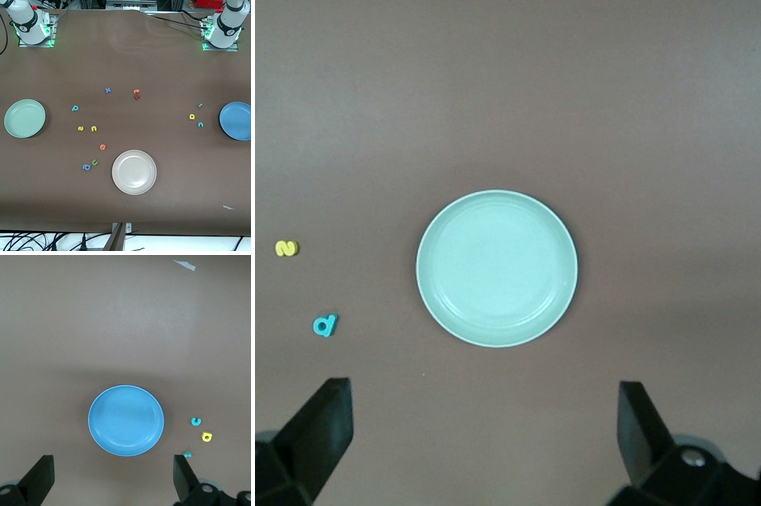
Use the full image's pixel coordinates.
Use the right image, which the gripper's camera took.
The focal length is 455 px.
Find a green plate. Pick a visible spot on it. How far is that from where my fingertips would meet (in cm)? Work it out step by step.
Where the fingertips would meet: at (489, 391), depth ≈ 16.4 cm
Green plate: at (495, 269), depth ≈ 57.6 cm
Forward = object depth - fingertip depth = 57.6 - 16.4 = 41.2 cm
Right of the fingertips ≈ -1.9 cm
Down from the fingertips ≈ -0.6 cm
Distance = sqrt(forward^2 + right^2 + down^2) = sqrt(41.2^2 + (-1.9)^2 + (-0.6)^2) = 41.2 cm
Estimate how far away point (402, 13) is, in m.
0.54
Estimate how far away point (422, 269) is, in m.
0.56
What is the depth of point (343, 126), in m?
0.56
